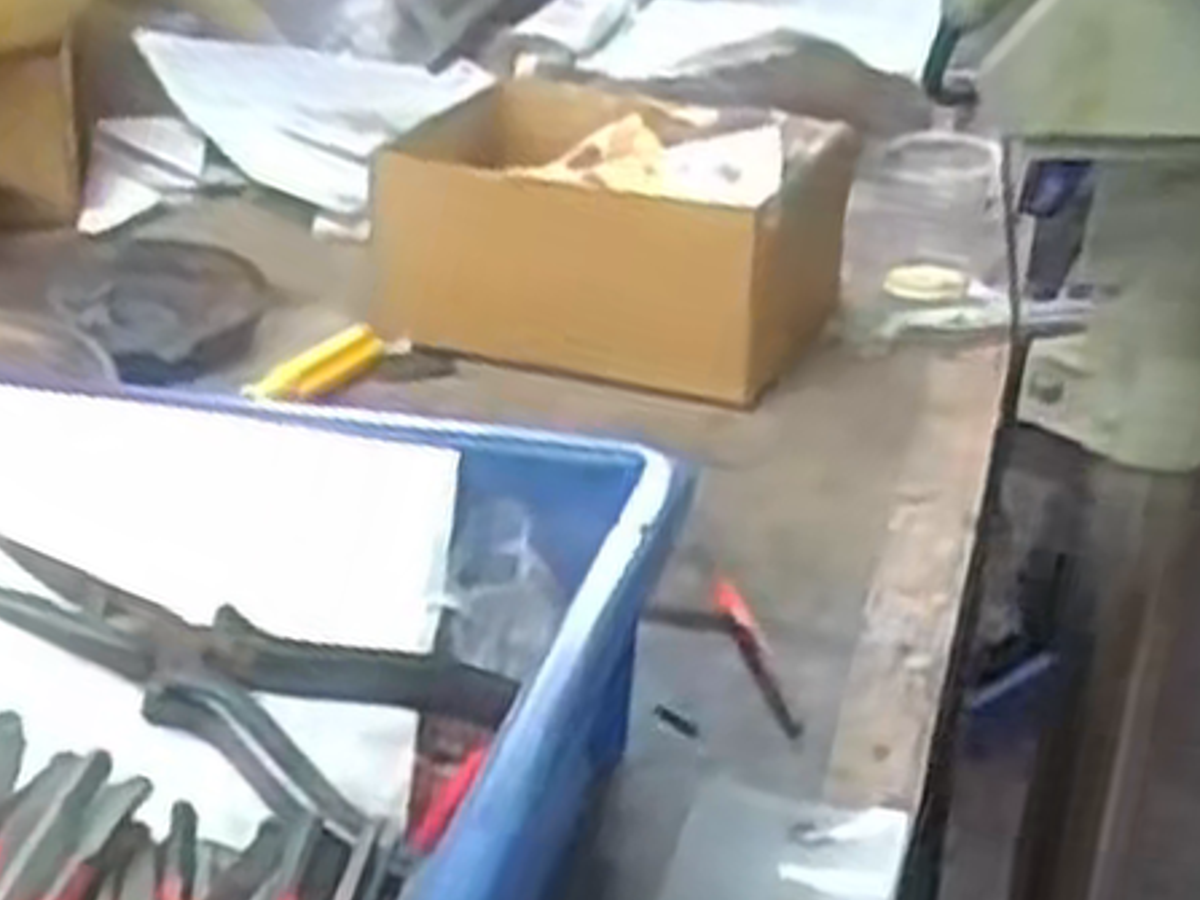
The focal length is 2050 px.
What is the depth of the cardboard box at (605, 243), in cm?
75.4
